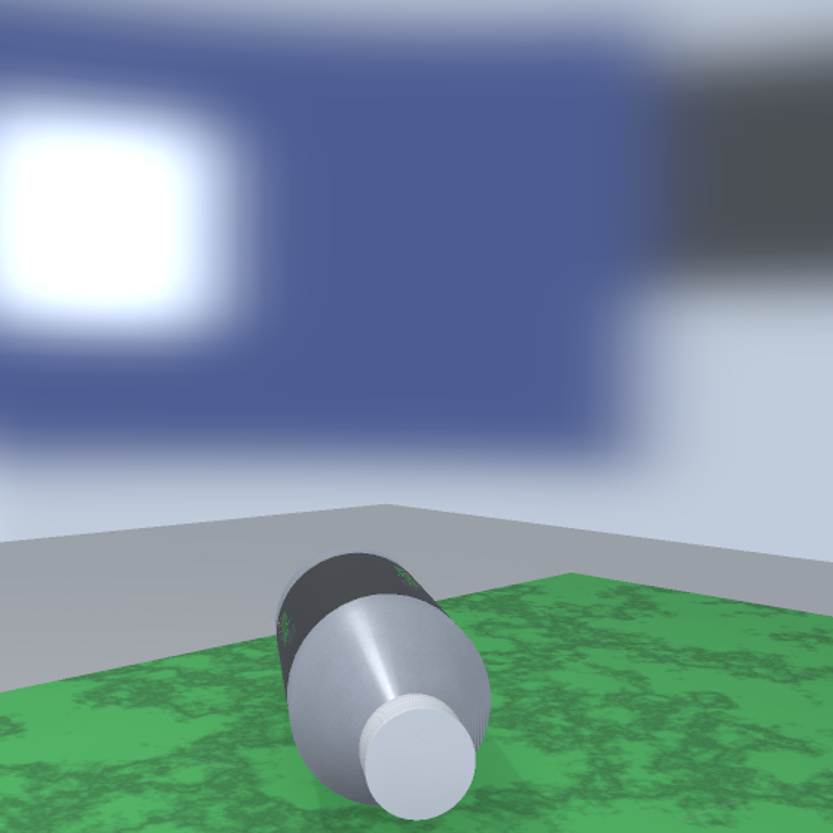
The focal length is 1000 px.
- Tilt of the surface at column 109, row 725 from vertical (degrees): 90
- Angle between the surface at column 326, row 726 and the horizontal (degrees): 90
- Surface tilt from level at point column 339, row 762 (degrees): 65
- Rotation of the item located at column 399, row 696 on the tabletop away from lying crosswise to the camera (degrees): 80
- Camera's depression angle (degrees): 2
